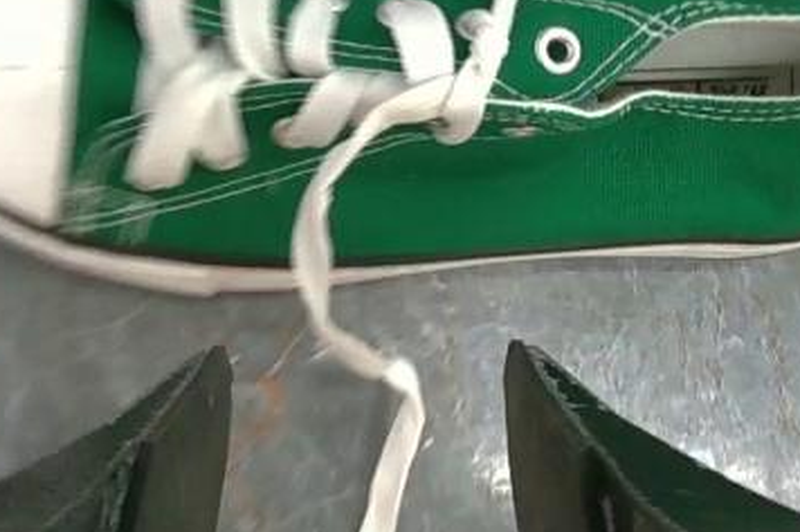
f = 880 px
<question>sideways offset the shoe at pixel (x=142, y=88) vs gripper
In centimeters, please. Return JSON. Use signs: + is left.</question>
<answer>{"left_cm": 5}</answer>
<question>How far must you still advance to be level with the shoe at pixel (x=142, y=88)? In centimeters, please. Return JSON.</question>
<answer>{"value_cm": 7}</answer>
